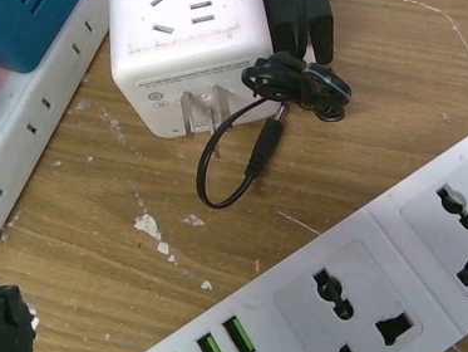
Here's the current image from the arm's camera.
**Question:** Sharing only one half of the picture, left or right, which half would mostly leave out the white power strip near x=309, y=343?
**Answer:** Left

**Question:** Would a line sliding down from the top of the photo reach the white cube adapter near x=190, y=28 before the white power strip?
**Answer:** Yes

**Question:** If the robot turned its wrist camera as little as possible so that the white power strip just slipped out of view, would it turn right or left?
**Answer:** Left

